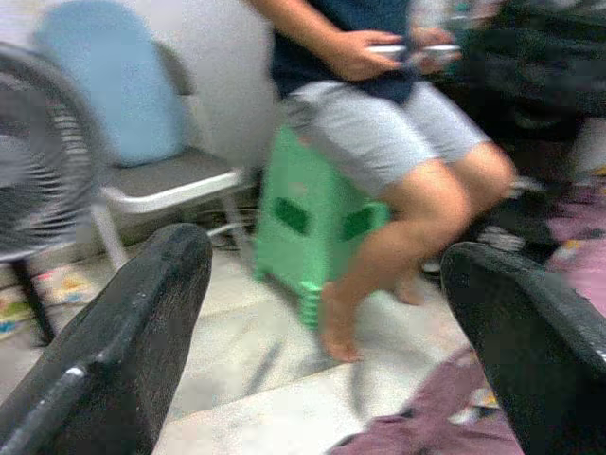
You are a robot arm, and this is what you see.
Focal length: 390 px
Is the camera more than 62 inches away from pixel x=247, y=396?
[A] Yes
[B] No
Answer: B
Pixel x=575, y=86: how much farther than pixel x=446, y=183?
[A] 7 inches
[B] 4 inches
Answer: A
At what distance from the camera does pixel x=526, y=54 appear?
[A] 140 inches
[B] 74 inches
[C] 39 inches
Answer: C
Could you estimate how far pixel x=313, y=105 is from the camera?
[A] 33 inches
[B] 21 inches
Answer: A
